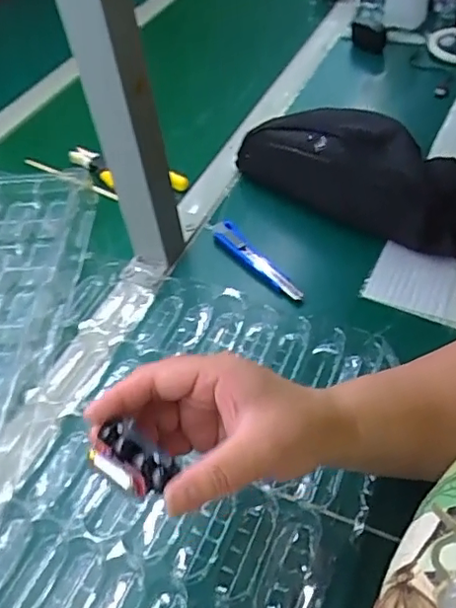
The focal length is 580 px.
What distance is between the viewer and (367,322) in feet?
1.710

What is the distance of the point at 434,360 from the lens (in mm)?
411

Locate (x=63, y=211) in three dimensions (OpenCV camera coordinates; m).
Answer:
(-0.177, -0.099, 0.624)

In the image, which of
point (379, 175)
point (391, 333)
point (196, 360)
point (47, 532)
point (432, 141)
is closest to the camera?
point (196, 360)

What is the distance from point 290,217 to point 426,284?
6.02 inches

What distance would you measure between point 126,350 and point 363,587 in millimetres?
263

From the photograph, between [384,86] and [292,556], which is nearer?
[292,556]

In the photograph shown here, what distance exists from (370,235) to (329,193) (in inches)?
2.37

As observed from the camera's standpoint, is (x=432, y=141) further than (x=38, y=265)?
Yes

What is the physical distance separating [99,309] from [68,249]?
0.241 ft

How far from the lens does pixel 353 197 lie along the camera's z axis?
580 millimetres

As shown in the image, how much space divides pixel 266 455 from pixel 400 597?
95 millimetres

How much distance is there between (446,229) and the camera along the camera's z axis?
1.795 feet

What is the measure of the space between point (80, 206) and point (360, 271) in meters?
0.305

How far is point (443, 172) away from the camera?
57.5cm

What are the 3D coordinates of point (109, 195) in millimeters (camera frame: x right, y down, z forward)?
(-143, -130, 694)

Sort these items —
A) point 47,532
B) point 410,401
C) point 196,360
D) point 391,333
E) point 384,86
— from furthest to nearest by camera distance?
point 384,86 → point 391,333 → point 47,532 → point 410,401 → point 196,360

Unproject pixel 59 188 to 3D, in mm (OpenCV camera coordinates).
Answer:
(-187, -129, 644)

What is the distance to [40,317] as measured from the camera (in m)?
0.552

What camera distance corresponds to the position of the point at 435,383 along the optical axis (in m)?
0.388

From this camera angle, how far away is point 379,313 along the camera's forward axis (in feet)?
1.738

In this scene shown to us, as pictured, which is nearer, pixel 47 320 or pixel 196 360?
pixel 196 360

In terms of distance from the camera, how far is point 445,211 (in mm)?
553
